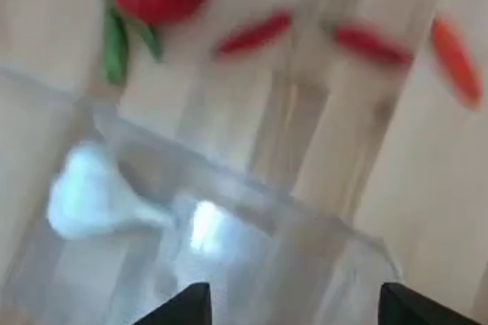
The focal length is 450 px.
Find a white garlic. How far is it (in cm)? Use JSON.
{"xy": [96, 204], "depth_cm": 25.6}
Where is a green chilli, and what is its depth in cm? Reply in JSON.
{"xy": [115, 28], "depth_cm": 30.3}
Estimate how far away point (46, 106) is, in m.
0.31
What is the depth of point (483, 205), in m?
0.28
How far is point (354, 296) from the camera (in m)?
0.29
